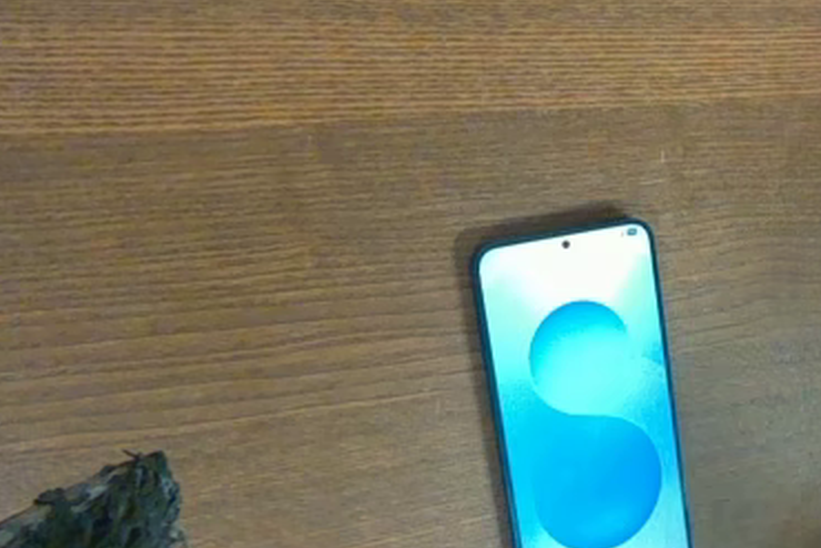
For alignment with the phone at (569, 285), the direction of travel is right.
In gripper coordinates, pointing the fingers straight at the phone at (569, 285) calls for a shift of 0.020 meters right and 0.067 meters down.
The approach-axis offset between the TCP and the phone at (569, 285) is 0.177 meters.
